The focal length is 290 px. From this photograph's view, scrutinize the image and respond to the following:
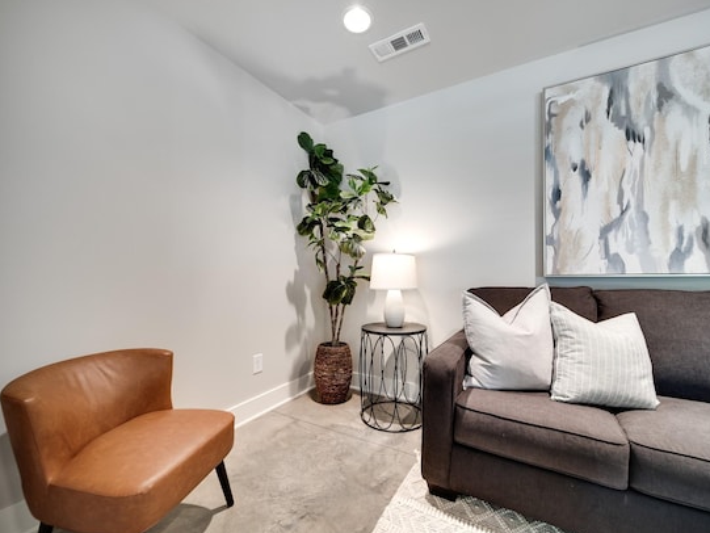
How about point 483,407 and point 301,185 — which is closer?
point 483,407

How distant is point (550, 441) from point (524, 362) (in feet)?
1.22

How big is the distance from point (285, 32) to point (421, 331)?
2086 millimetres

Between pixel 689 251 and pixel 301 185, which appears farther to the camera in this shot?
pixel 301 185

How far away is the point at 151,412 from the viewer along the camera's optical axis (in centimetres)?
134

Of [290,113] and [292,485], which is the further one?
[290,113]

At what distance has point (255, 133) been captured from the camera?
2.24 m

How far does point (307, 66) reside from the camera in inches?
83.9

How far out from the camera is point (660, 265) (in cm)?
157

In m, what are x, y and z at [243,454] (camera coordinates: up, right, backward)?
(-1.08, -0.63, -1.68)

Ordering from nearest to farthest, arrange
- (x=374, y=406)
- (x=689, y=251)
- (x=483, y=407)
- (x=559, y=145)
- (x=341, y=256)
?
(x=483, y=407), (x=689, y=251), (x=559, y=145), (x=374, y=406), (x=341, y=256)

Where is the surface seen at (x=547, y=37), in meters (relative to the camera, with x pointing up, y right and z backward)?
(1.43, 1.21, -1.80)

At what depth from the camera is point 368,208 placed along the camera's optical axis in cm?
265

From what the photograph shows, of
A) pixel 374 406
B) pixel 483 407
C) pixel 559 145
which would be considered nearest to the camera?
pixel 483 407

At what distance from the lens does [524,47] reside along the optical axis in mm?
1895

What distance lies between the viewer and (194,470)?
1.06 metres

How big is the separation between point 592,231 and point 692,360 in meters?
0.81

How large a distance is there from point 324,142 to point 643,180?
246 centimetres

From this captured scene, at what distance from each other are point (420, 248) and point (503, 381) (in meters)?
1.24

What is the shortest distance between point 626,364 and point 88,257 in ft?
8.14

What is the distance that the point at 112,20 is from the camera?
60.4 inches

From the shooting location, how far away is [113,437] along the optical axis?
3.70ft

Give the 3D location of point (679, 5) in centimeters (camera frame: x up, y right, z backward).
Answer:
(141, 177, -153)
